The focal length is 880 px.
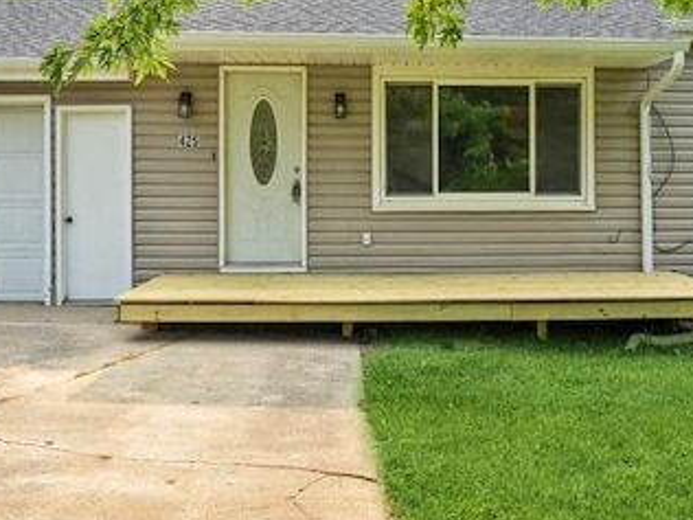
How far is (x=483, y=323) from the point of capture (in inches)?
316

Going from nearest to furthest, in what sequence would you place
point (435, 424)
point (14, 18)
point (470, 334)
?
point (435, 424)
point (470, 334)
point (14, 18)

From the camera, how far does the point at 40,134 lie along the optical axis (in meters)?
8.97

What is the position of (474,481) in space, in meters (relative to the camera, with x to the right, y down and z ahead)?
(0.59, 0.99, 4.06)

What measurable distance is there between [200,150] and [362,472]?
5161 mm

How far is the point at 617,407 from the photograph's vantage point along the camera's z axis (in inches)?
212

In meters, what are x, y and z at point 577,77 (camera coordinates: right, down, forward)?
(2.34, -1.84, 8.61)

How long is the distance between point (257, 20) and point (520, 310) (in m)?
3.83

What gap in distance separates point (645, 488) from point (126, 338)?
473cm

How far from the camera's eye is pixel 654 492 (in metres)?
3.94

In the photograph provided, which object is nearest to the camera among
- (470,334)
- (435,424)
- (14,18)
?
(435,424)

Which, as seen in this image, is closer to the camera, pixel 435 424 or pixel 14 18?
pixel 435 424

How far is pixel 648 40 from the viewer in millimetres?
8002

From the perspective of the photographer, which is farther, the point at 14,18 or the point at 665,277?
the point at 14,18

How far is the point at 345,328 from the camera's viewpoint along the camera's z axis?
25.1ft

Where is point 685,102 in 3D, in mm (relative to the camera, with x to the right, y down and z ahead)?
(3512, -1630, 8783)

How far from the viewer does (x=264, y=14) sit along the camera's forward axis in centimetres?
881

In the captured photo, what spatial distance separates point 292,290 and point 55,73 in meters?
3.96

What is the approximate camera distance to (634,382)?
604 cm

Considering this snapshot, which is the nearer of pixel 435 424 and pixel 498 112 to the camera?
pixel 435 424

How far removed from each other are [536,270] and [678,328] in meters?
1.53

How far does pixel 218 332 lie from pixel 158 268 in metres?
1.41

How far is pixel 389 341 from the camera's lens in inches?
297
